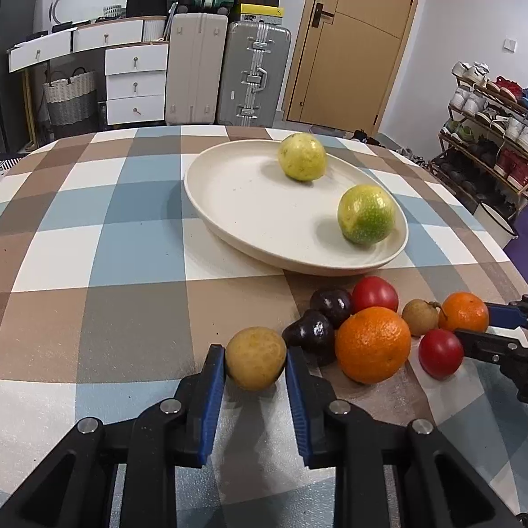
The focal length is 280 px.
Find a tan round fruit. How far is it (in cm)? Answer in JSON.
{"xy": [255, 358], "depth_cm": 11.7}
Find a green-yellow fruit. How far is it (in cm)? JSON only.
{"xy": [367, 214], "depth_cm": 24.2}
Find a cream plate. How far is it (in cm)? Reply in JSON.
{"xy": [245, 212], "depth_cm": 28.5}
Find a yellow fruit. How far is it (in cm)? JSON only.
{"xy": [302, 156], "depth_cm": 31.6}
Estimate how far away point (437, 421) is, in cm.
16.7
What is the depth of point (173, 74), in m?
1.379
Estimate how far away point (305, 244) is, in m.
0.269
